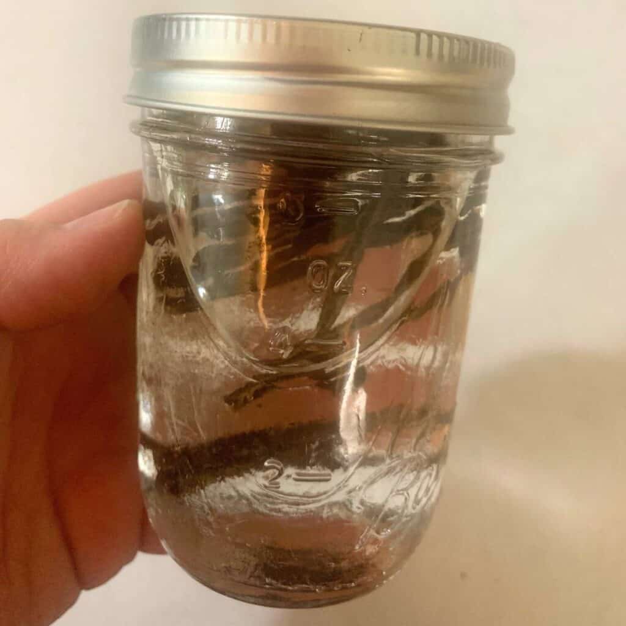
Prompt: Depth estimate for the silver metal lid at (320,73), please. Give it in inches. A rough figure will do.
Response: 7in

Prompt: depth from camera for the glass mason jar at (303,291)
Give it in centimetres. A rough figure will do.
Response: 20cm

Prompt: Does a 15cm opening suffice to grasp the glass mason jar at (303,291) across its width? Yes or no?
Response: Yes

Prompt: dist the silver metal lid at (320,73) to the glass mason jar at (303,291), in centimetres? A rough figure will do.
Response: 4cm

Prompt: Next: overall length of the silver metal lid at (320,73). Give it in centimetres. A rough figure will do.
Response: 6cm

